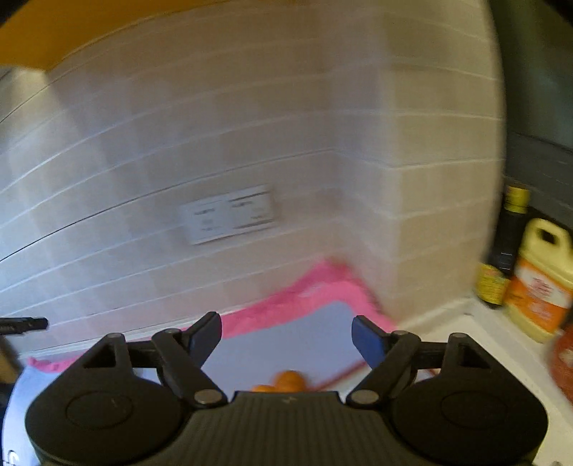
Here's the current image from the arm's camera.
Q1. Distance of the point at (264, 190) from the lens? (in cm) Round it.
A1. approximately 49 centimetres

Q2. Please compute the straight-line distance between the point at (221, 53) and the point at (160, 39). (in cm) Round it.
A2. approximately 12 centimetres

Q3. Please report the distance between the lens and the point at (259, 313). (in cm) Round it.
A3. approximately 58 centimetres

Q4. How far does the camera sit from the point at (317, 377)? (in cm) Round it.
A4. approximately 44 centimetres

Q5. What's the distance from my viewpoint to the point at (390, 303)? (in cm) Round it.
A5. approximately 44 centimetres

